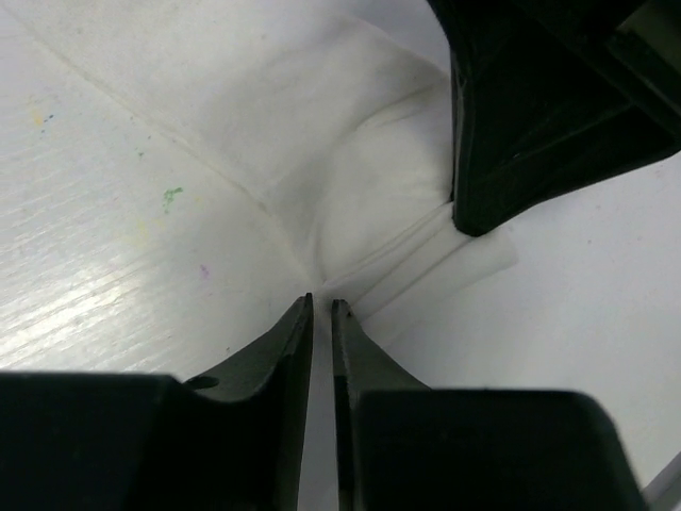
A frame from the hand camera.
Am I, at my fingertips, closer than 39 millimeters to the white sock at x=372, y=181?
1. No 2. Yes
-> 1
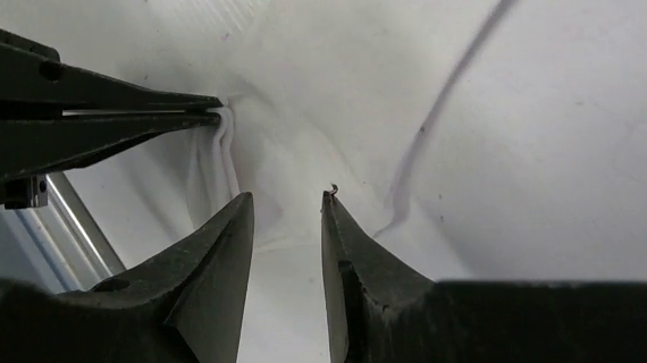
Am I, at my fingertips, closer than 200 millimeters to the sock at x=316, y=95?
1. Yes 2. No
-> 1
